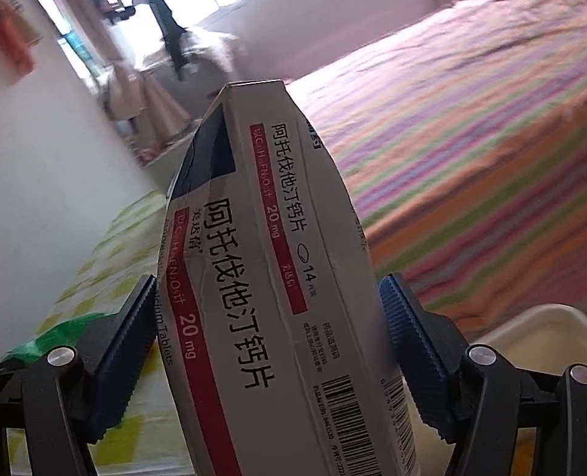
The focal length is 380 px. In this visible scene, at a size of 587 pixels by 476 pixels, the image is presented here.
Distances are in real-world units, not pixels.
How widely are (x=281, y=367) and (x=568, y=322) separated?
205 mm

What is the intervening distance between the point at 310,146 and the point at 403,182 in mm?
332

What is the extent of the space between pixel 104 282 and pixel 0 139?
2.418 feet

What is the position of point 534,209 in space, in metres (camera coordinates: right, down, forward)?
(0.259, -0.022, 0.344)

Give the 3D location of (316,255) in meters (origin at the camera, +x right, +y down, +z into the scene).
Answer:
(0.006, 0.005, 0.096)

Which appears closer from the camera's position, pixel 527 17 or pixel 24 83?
pixel 527 17

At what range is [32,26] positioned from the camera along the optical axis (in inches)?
41.46

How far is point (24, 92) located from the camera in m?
1.09

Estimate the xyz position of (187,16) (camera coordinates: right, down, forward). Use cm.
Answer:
(-77.3, -161.8, 234.4)

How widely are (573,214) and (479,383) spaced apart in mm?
397

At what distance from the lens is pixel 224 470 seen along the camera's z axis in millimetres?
79

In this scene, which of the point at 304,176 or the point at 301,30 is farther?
the point at 301,30

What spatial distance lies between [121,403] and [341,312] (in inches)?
2.29

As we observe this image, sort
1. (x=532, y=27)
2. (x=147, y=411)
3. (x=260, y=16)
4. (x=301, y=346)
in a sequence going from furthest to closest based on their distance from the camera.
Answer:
(x=260, y=16), (x=532, y=27), (x=147, y=411), (x=301, y=346)

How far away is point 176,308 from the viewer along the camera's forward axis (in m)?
0.10

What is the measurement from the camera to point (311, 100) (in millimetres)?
1049

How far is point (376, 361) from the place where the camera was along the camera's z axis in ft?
0.30

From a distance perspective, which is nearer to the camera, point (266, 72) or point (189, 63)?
point (189, 63)

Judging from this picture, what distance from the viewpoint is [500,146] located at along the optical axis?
0.36 m

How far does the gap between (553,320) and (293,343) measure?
186 mm

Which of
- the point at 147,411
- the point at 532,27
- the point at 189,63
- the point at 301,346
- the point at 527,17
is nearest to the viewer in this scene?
the point at 301,346

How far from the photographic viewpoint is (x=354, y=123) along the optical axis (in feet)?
2.17

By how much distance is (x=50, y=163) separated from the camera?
3.773ft
